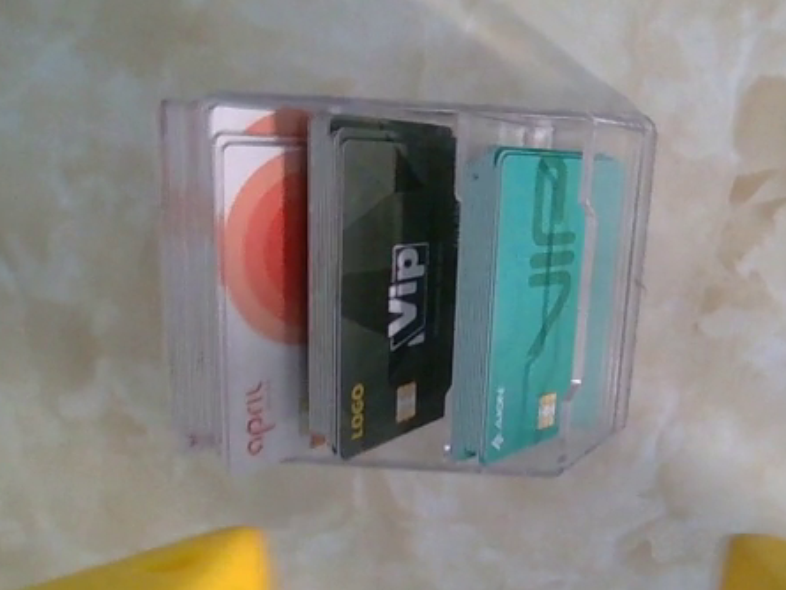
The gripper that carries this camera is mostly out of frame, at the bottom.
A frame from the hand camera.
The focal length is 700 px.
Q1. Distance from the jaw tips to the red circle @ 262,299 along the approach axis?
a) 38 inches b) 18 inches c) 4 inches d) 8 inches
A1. c

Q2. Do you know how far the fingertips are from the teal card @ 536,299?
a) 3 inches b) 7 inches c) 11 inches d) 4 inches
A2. d

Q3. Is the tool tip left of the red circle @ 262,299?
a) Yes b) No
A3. b

